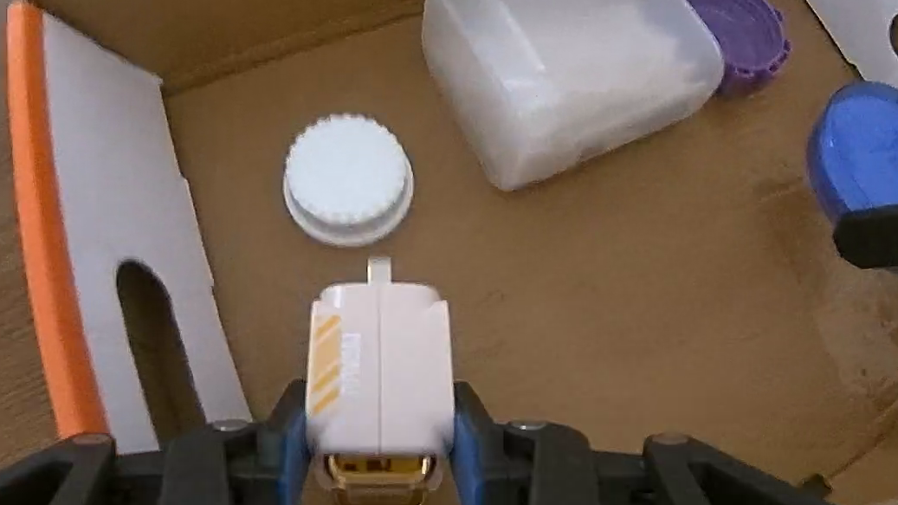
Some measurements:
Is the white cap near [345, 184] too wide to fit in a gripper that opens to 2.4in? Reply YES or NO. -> NO
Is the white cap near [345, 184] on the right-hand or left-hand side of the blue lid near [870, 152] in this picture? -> left
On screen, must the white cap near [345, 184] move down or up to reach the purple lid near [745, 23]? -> up
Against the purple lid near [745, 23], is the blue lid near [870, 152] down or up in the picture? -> down
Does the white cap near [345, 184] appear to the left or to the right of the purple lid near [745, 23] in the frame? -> left
